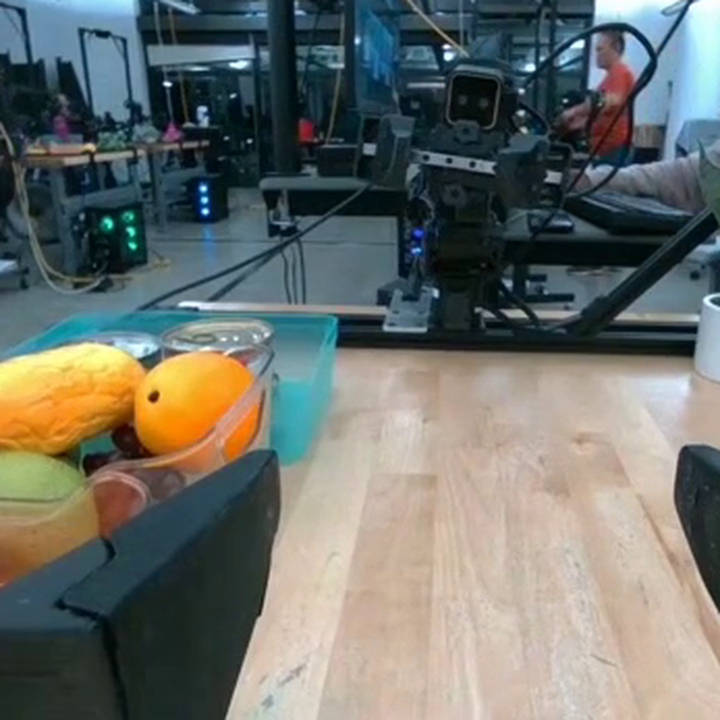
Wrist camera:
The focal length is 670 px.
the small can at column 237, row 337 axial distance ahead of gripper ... 40 centimetres
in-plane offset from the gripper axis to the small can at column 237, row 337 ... 15 centimetres to the left, 11 centimetres down
